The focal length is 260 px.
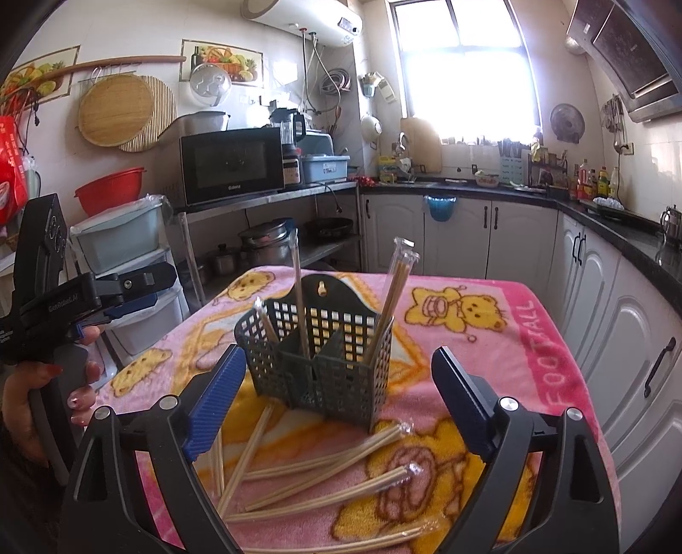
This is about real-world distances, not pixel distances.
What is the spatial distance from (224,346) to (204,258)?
87.5 cm

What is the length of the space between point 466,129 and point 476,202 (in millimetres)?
854

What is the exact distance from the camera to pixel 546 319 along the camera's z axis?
40.0cm

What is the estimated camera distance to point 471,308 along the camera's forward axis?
493 mm

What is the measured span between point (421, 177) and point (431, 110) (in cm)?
62.6

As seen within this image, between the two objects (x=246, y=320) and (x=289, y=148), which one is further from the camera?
(x=289, y=148)

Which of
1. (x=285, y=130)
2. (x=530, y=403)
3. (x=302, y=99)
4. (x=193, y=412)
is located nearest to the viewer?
(x=193, y=412)

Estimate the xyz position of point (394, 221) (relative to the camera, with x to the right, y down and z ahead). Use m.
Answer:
(0.355, -0.375, 1.611)

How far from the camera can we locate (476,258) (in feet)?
4.588

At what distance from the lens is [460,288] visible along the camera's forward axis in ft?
1.906

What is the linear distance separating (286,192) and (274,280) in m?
0.588

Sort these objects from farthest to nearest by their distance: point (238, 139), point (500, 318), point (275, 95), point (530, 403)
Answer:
point (275, 95), point (238, 139), point (500, 318), point (530, 403)

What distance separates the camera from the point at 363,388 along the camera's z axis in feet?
0.813

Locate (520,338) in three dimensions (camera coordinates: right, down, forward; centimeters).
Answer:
(32.1, 10.3, 37.2)

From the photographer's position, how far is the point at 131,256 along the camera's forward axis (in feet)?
2.120

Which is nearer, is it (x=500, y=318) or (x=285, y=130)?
(x=500, y=318)

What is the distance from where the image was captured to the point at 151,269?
0.139 metres

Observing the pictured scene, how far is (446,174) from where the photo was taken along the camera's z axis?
5.919ft

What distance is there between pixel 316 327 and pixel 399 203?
1.384 m

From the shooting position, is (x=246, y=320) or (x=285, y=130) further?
(x=285, y=130)

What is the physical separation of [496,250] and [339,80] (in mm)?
1602

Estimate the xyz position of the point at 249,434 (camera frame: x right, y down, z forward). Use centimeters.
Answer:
(-11.1, 19.1, 27.1)

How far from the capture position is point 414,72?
1.644m
